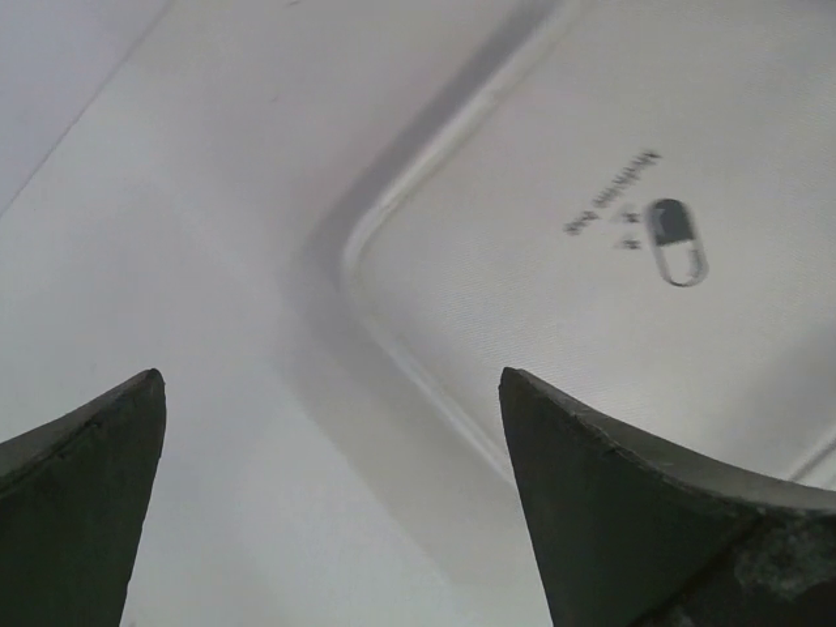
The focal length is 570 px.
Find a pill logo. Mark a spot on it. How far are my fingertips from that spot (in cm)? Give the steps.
Where the fingertips would meet: at (333, 384), depth ≈ 14.9 cm
Pill logo: at (677, 244), depth ≈ 24.9 cm
Ahead = object depth − fingertip depth = 24.9 − 14.9 = 10.0 cm
Right of the fingertips ≈ 15.2 cm
Down from the fingertips ≈ -5.0 cm
Total distance = √(ahead² + right² + down²) = √(10.0² + 15.2² + (-5.0)²) = 18.9 cm
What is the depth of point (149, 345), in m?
0.47
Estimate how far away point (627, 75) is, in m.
0.27
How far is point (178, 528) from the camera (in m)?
0.42
